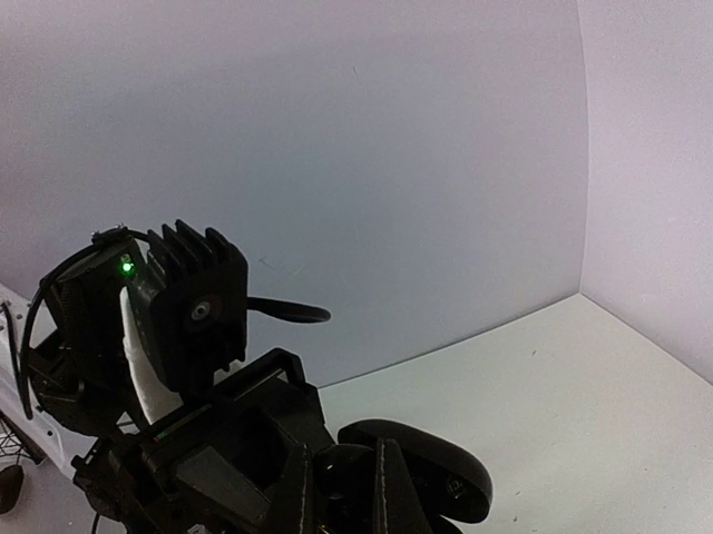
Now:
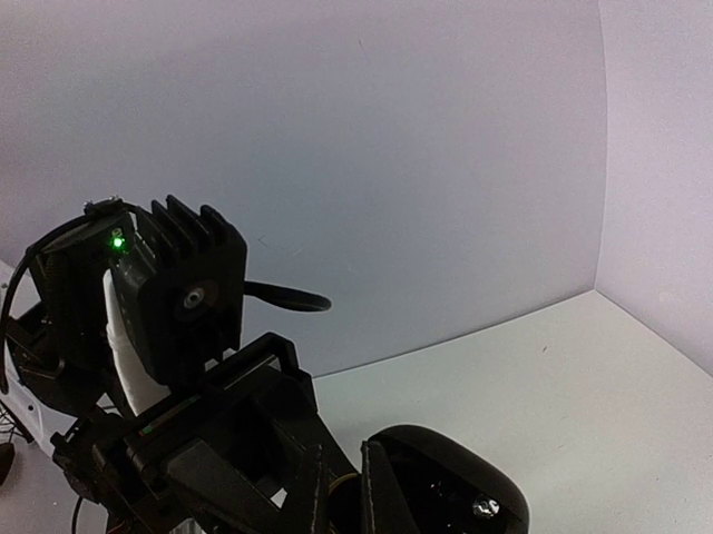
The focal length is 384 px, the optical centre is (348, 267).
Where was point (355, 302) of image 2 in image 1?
[354, 315]
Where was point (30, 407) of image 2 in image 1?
[49, 433]
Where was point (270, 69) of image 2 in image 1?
[267, 96]
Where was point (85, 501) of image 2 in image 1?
[102, 518]
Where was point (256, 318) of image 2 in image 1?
[261, 332]
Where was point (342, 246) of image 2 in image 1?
[340, 263]
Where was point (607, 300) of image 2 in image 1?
[593, 303]
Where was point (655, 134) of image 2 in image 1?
[635, 144]
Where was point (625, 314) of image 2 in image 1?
[610, 315]
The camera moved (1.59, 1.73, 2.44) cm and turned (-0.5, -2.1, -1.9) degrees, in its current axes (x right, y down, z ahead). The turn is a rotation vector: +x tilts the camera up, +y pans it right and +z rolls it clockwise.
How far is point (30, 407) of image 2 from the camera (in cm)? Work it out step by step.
In image 1: (49, 433)
Lens distortion: too large to triangulate
Depth by eye ≈ 26.2 cm
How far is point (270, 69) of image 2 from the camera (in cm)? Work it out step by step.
In image 1: (267, 96)
Lens distortion: too large to triangulate
Depth by eye ≈ 38.4 cm
